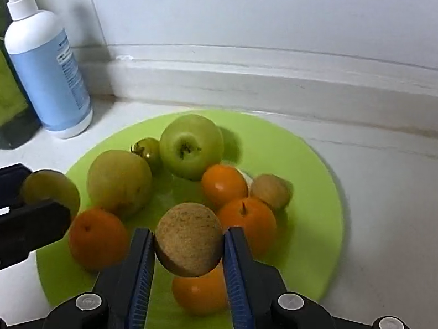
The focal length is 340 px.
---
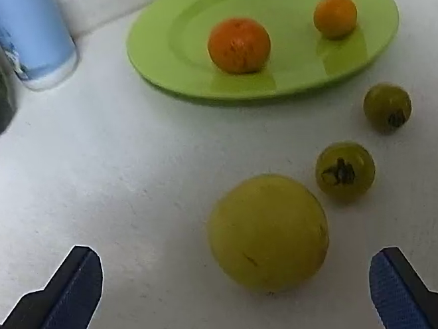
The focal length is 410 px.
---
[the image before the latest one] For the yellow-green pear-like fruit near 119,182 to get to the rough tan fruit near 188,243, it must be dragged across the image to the right.
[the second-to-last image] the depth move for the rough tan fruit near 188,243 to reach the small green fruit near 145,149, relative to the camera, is farther
